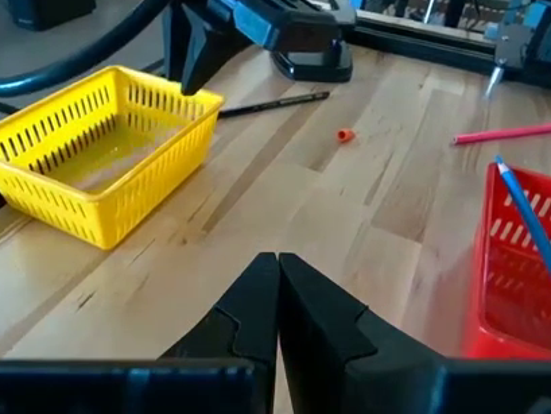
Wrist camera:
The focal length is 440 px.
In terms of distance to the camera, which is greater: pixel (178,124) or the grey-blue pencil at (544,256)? pixel (178,124)
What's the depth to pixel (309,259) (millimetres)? 291 mm
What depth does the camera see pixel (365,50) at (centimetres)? 61.5 cm
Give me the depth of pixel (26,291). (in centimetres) 24.3 cm
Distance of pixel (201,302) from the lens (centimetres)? 25.3 cm
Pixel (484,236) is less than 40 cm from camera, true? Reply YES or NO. YES
